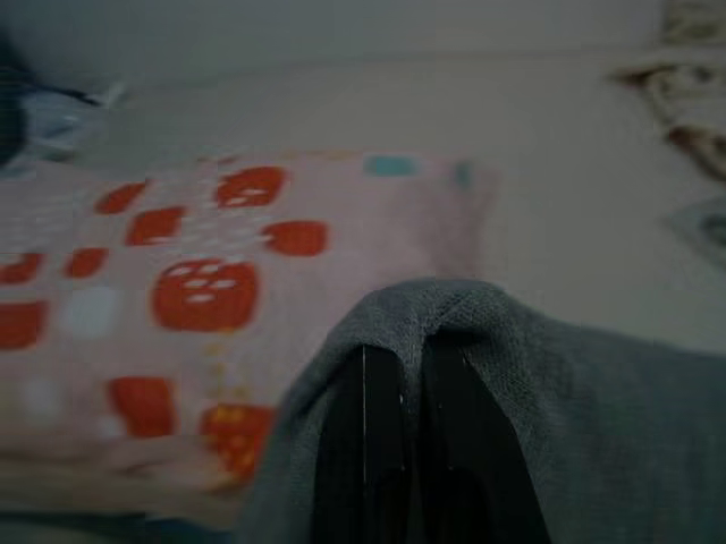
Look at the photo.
Prompt: For this image, determine the depth of point (128, 475).
(a) 37 centimetres
(b) 81 centimetres
Response: (a)

Prompt: For this image, determine the depth of the grey pillow at pixel (543, 398).
(a) 5 centimetres
(b) 39 centimetres
(c) 10 centimetres
(d) 20 centimetres
Response: (c)

Prompt: For this image, determine the depth of point (229, 220).
(a) 80 centimetres
(b) 43 centimetres
(c) 151 centimetres
(d) 23 centimetres
Response: (b)

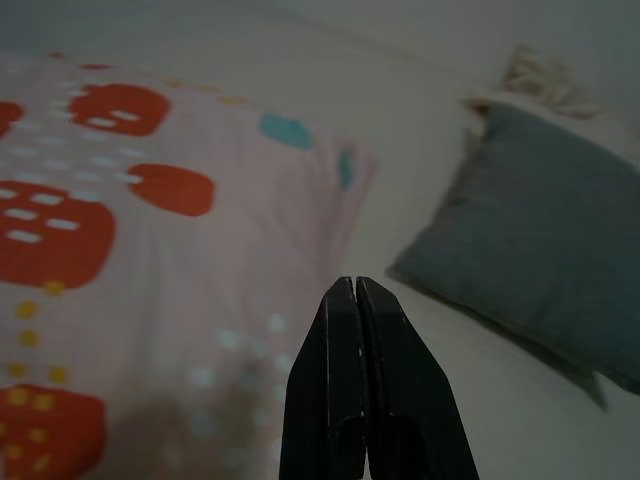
Prompt: For this image, determine the depth of point (244, 405).
(a) 11 centimetres
(b) 24 centimetres
(c) 5 centimetres
Response: (b)

Prompt: For this image, determine the depth of point (56, 187).
(a) 57 centimetres
(b) 26 centimetres
Response: (b)

Prompt: For this image, determine the depth of the grey pillow at pixel (540, 240).
(a) 188 centimetres
(b) 91 centimetres
(c) 390 centimetres
(d) 44 centimetres
Response: (d)

